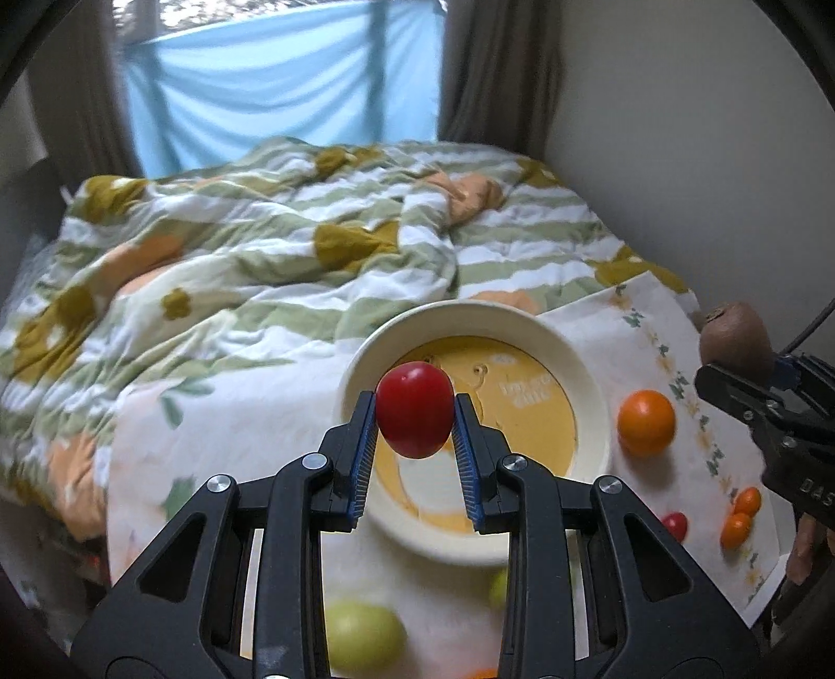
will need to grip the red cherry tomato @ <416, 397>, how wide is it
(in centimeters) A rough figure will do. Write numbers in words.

three centimetres

